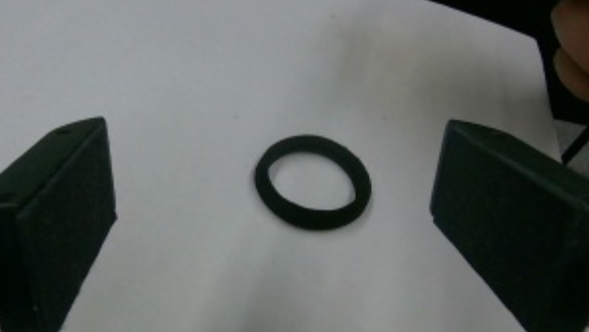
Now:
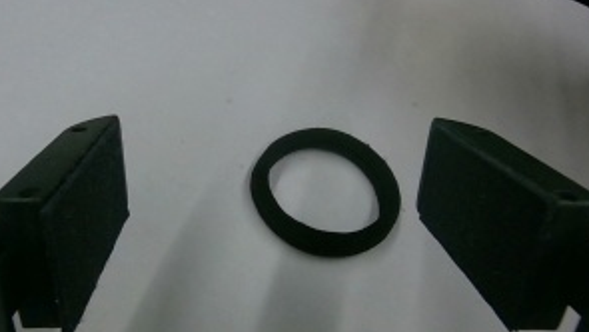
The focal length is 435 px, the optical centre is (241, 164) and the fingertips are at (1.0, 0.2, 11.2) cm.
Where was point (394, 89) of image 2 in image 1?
[367, 106]
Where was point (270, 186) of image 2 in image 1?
[270, 179]
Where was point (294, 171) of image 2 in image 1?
[288, 168]
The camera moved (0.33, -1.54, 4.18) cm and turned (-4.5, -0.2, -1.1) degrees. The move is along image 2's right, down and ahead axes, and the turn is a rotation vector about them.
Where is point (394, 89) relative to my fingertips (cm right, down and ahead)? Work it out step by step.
Same point in image 1: (367, 106)
Lens distortion: small
Corrected for the turn = (367, 106) rotated by (4.5, 0.2, 1.1) degrees = (372, 73)
Disparity in x = 372 - 394 = -22 px
Pixels from centre = 372 - 241 = 131 px
Depth = (focal length * move right - pixels from centre * move ahead) / disparity = (435 * 0.33 - 131 * 4.18) / (-22) = (143.55 - 547.58) / (-22) = -404.03 / (-22) = 18.4 cm
Right of the camera = (x - centre x) * depth / focal length = (394 - 241) * 18.4 / 435 = 6.5 cm
Down from the camera = (y - centre y) * depth / focal length = (89 - 164) * 18.4 / 435 = -3.2 cm
Offset = (right, down, depth) - fingertips = (6.5, -3.2, 18.4) - (1.0, 0.2, 11.2) = (5.5, -3.4, 7.2) cm
Between the fingers? no
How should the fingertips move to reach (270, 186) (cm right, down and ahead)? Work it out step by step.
Same point in image 1: (270, 179)
Lens distortion: small
Corrected for the turn = (270, 179) rotated by (4.5, 0.2, 1.1) degrees = (272, 145)
Disparity in y = 145 - 186 = -41 px
Pixels from centre = 145 - 164 = -19 px
Depth = (focal length * move down - pixels from centre * move ahead) / disparity = (435 * (-1.54) - (-19) * 4.18) / (-41) = (-669.9 - (-79.42)) / (-41) = -590.48 / (-41) = 14.4 cm
Right of the camera = (x - centre x) * depth / focal length = (270 - 241) * 14.4 / 435 = 1.0 cm
Down from the camera = (y - centre y) * depth / focal length = (186 - 164) * 14.4 / 435 = 0.7 cm
Offset = (right, down, depth) - fingertips = (1.0, 0.7, 14.4) - (1.0, 0.2, 11.2) = (0.0, 0.5, 3.2) cm
Between the fingers? no
